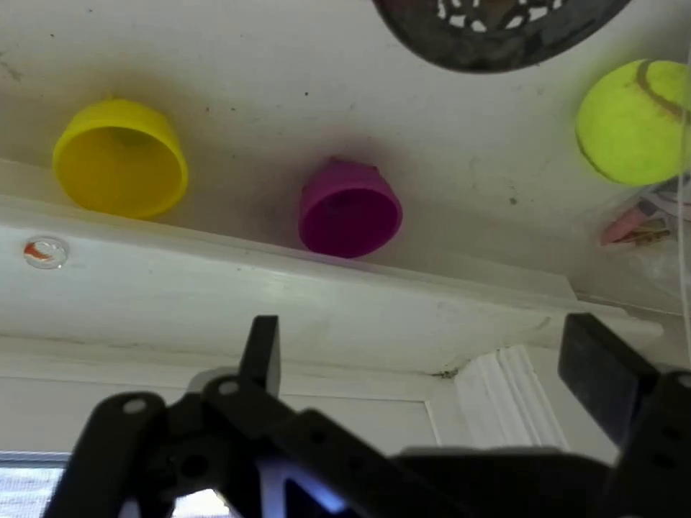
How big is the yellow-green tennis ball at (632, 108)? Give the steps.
True size ≈ 6.0 cm
Edges: (601, 77), (688, 164)
Size in pixels = sqrt((688 - 601)^2 + (164 - 77)^2) = 123 px
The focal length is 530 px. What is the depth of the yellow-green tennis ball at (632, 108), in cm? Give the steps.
Distance = focal length * true size / size in pixels = 530 * 6.0 / 123 = 25.9 cm
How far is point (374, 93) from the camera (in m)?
0.273
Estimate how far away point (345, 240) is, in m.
0.318
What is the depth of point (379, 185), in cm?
28.6
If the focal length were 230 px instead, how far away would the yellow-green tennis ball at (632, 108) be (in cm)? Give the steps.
Distance = focal length * true size / size in pixels = 230 * 6.0 / 123 = 11.2 cm
